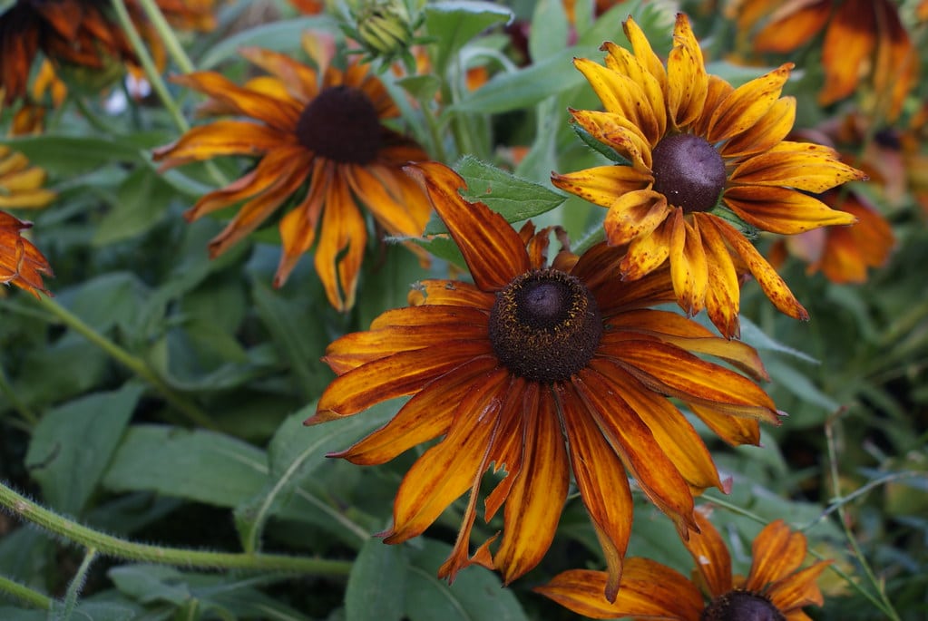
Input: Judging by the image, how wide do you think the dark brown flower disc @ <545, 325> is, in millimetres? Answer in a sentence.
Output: Width-wise, the dark brown flower disc @ <545, 325> comes in at 21 mm.
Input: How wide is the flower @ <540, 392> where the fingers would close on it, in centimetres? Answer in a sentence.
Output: The flower @ <540, 392> is approximately 8.1 cm in width.
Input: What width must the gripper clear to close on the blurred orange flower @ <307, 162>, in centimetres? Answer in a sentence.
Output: To fit around the blurred orange flower @ <307, 162>, the fingers should spread 7.2 cm.
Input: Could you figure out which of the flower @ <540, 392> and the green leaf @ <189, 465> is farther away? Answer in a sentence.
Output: Of the flower @ <540, 392> and the green leaf @ <189, 465>, the one farther from the camera is the green leaf.
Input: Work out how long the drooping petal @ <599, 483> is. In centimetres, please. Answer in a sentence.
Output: The true length of the drooping petal @ <599, 483>, not its pixel size, is 3.9 cm.
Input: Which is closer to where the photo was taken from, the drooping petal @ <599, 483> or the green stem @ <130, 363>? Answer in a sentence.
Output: Of the drooping petal @ <599, 483> and the green stem @ <130, 363>, the shallower in depth is the drooping petal.
